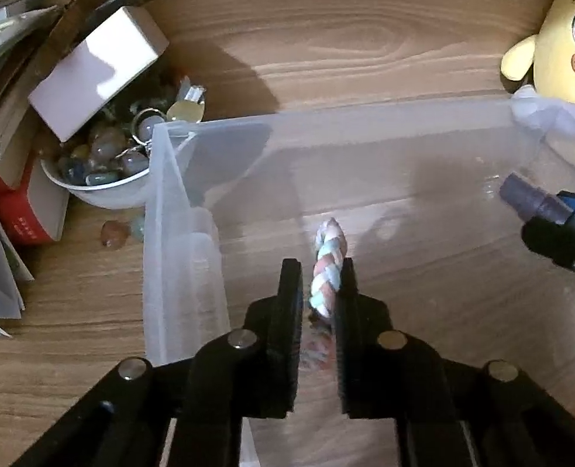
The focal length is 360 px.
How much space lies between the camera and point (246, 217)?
21.3 centimetres

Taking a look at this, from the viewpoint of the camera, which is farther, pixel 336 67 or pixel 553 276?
pixel 336 67

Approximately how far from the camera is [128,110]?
18.2 cm

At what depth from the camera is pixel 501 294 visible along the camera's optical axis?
0.186 metres

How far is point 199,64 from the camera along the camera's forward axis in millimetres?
232

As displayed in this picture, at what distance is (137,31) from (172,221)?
94 mm

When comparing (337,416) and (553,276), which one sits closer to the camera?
(337,416)

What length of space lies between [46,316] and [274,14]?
0.246 m

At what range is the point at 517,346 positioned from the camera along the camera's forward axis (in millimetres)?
166

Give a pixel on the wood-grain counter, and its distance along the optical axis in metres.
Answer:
(323,36), 0.235 metres

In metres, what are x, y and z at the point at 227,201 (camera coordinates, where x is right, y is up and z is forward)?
(-0.033, 0.017, 0.197)

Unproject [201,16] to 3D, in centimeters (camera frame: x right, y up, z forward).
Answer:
(-6.1, 14.1, 20.3)

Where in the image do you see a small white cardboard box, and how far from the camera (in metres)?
[96, 76], 0.149 metres

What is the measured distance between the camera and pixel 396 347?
0.242 feet

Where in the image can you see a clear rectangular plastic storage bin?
[181,210]

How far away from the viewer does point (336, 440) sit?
147mm

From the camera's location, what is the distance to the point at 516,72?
0.265m

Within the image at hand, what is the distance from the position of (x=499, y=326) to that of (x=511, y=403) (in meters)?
0.144

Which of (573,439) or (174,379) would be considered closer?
(573,439)

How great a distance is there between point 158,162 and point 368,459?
0.160 meters
